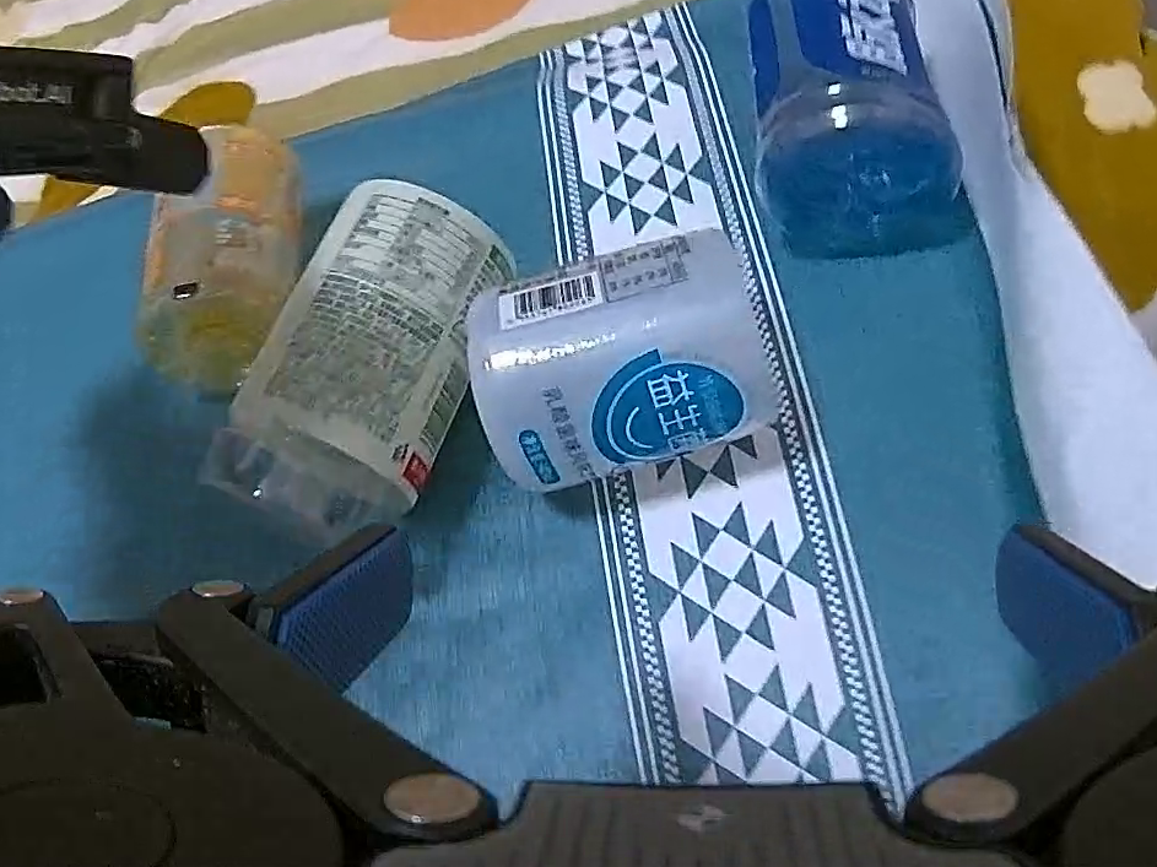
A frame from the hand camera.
Suppose the picture is mirrored top-to-bottom. Is the dark blue cup near (848, 109) then to the right or left of the white cup near (358, 355)? -> Right
Tallying items from right to left across the image, does the orange cup near (217, 269) get tallied before the pale blue cup near (616, 361)? -> No
Suppose the picture is rotated 270 degrees counterclockwise. Is the orange cup near (217, 269) then in the top or bottom half? -> Top
To line the dark blue cup near (848, 109) up horizontally with the pale blue cup near (616, 361) in the image, which way should it slide, left or right? -> Left
Which direction, right or left, would a camera pan that heads toward the teal cloth near (866, 348)? -> Right
